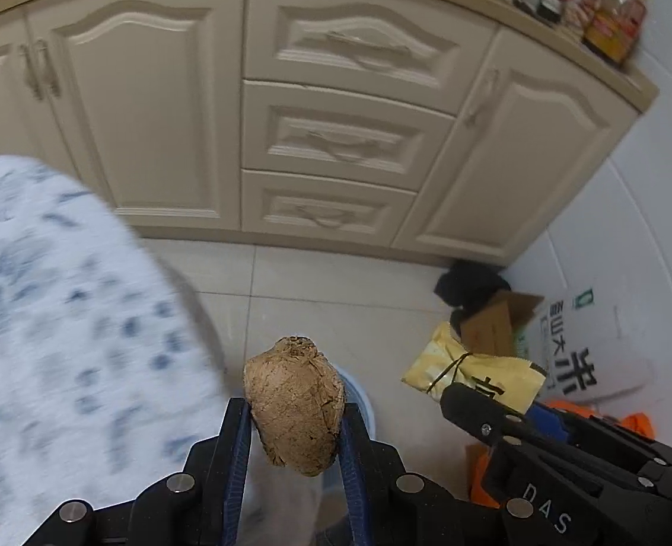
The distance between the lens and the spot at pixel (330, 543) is 41.6 centimetres.
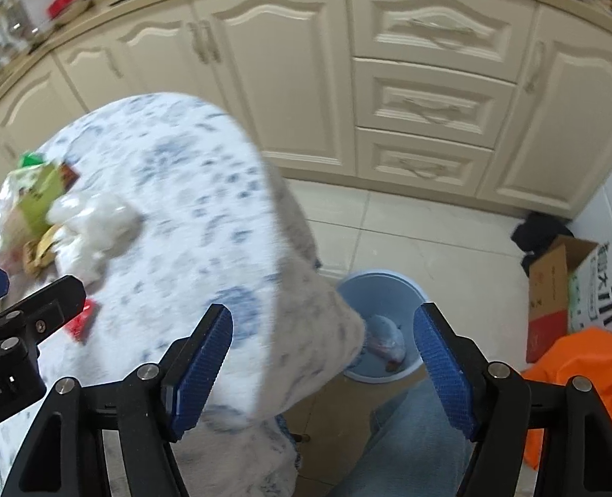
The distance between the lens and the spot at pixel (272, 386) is 17.5 centimetres.
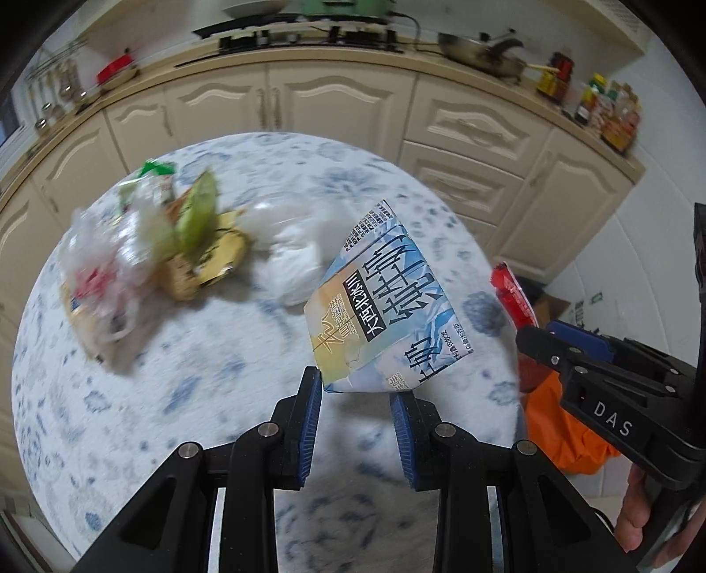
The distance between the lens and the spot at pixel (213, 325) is 20.2 centimetres.
